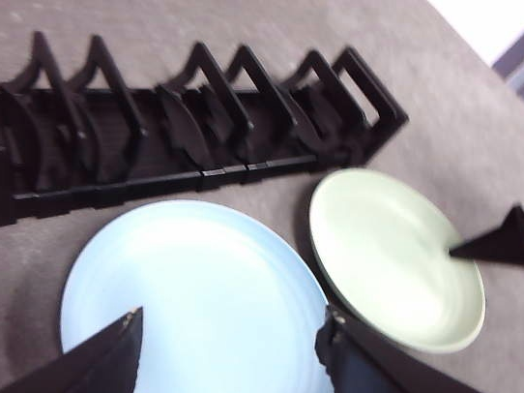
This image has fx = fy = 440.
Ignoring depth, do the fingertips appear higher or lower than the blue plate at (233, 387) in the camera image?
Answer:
In the camera image, the fingertips appear higher than the blue plate at (233, 387).
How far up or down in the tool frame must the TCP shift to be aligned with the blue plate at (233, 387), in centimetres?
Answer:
Move the gripper 13.8 centimetres down.
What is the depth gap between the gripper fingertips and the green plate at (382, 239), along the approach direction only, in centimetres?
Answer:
31.5 centimetres forward.
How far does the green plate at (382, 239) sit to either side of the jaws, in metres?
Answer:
Estimate: 0.156 metres right.
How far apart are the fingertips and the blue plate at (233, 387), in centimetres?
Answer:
Distance is 19.4 centimetres.
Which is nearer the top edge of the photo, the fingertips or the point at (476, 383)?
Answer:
The fingertips are closer to the top edge than the point at (476, 383).
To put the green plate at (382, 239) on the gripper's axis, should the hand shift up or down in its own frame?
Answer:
It's down.
